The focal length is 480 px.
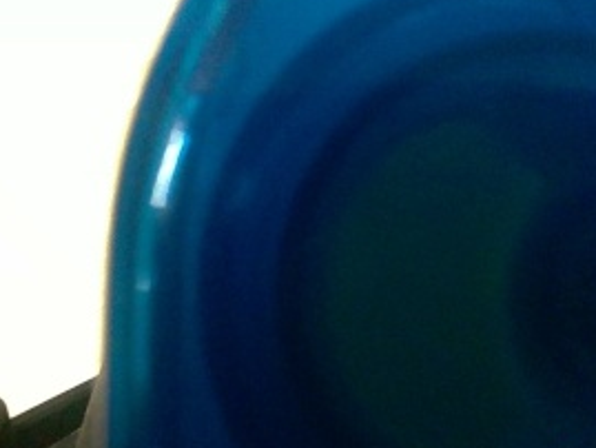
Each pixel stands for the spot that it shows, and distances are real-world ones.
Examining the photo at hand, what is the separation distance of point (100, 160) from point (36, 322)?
7.1cm

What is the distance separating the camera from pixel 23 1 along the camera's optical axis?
0.773 ft

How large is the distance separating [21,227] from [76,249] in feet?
0.088

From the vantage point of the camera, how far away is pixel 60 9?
0.233 metres

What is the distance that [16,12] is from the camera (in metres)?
0.234

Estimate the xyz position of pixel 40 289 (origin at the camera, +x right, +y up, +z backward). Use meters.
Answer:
(-0.103, -0.026, -0.194)

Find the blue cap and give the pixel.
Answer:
[457, 256]

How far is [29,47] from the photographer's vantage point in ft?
0.748

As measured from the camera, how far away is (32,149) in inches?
8.36

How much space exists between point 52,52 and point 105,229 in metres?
0.093

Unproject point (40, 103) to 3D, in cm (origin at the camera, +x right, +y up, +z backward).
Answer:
(-11.5, 5.4, -21.9)

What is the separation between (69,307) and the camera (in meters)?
0.191

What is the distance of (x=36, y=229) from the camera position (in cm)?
20.2

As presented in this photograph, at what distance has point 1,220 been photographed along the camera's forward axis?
0.668ft

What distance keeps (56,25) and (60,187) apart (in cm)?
8.3
